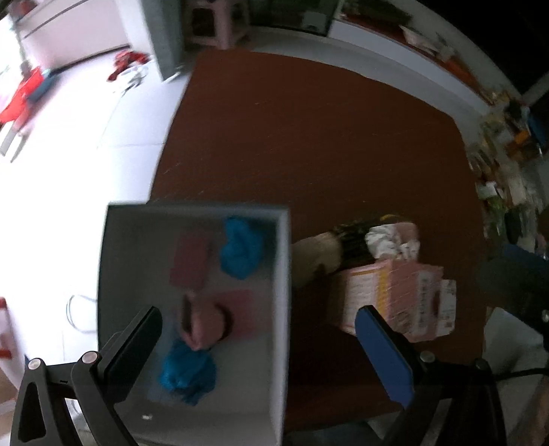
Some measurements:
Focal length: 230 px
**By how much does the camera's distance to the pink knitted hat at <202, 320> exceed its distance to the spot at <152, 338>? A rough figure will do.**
13 cm.

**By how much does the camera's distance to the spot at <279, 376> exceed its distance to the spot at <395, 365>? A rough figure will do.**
14 cm.

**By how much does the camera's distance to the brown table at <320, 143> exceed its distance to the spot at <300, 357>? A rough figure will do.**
10 cm.

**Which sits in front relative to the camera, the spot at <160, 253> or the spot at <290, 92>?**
The spot at <160, 253>.

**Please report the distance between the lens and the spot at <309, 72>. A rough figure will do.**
43 cm.

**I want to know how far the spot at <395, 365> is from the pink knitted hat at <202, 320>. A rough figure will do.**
20 cm.

